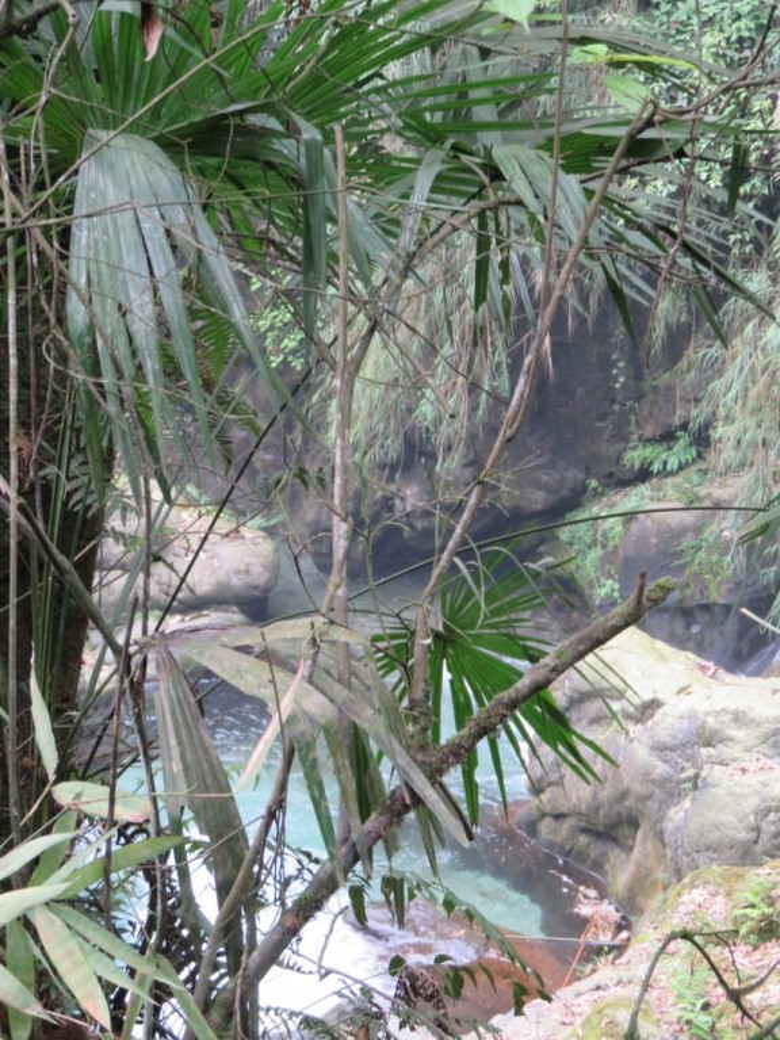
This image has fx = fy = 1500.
- the slender stem at (443, 765) distance from viewpoint: 2.66 metres
- depth to the sunlit leaf at (71, 963): 2.11 metres
- the surface at (634, 224) depth: 3.44 metres
- the slender stem at (443, 765) → the sunlit leaf at (71, 963) length: 0.80 metres
- depth to the surface at (109, 260): 2.67 metres
